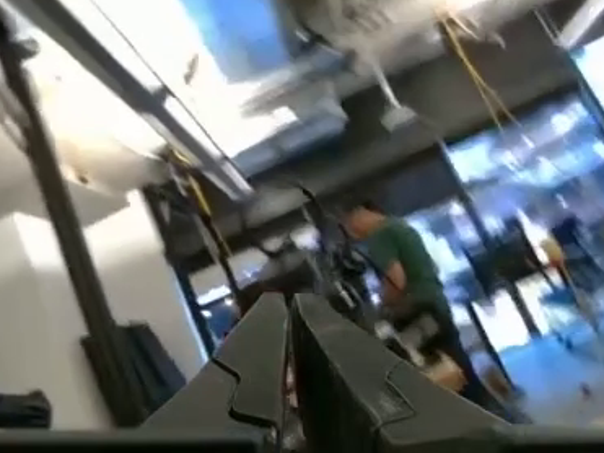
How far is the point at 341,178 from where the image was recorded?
490.9 cm

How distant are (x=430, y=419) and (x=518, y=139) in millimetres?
5120

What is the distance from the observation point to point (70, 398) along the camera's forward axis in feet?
12.18

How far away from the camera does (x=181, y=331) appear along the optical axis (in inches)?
163.87

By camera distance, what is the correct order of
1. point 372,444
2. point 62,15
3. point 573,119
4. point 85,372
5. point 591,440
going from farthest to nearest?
point 573,119 → point 85,372 → point 62,15 → point 372,444 → point 591,440

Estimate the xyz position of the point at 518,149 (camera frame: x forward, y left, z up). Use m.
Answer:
(4.771, -1.843, 0.665)

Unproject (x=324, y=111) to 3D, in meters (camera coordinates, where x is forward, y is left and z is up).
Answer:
(4.777, -0.188, 1.019)

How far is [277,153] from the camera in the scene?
16.418 ft

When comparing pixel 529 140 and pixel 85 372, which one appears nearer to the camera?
pixel 85 372

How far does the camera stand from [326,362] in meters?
0.08

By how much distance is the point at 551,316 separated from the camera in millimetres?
4385

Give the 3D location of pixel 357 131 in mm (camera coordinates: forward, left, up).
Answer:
(4966, -491, 874)

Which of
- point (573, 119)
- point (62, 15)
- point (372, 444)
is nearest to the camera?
point (372, 444)

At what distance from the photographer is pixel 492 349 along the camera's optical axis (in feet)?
14.40

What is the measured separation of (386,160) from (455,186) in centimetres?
63.1

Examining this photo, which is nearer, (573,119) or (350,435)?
(350,435)

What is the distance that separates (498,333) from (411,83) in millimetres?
2305

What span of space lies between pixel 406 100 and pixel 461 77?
0.52 m

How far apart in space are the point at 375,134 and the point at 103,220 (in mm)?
2543

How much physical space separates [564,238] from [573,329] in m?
0.73

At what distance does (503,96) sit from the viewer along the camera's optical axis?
15.941 feet

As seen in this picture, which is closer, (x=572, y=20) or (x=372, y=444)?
(x=372, y=444)

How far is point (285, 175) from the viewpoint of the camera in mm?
4972
